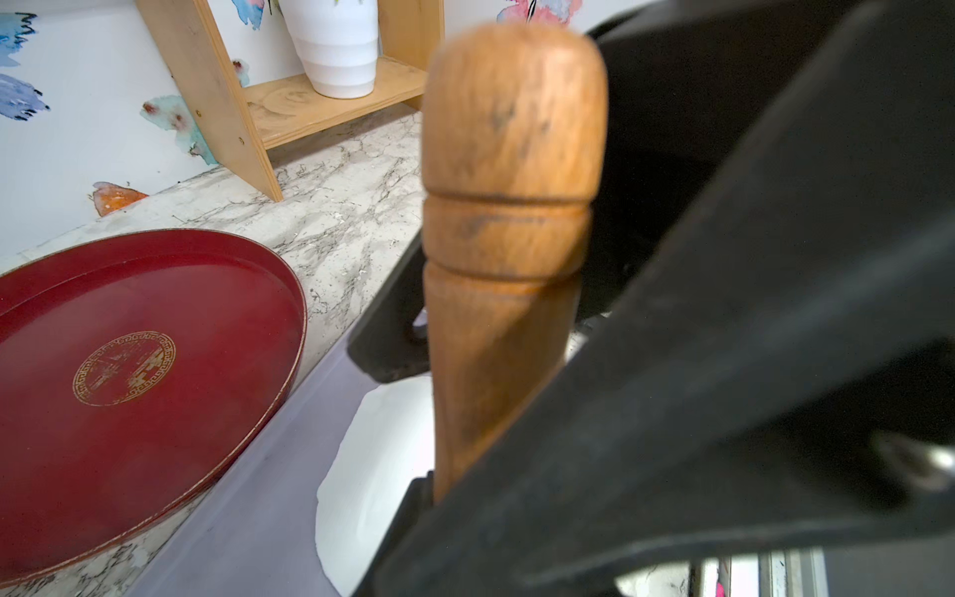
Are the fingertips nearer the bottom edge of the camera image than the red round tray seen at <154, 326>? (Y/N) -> Y
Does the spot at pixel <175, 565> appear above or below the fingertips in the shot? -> below
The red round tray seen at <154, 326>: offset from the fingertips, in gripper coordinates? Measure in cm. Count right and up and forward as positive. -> (-31.3, -7.3, 21.4)
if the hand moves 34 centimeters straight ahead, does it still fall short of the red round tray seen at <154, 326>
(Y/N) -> N
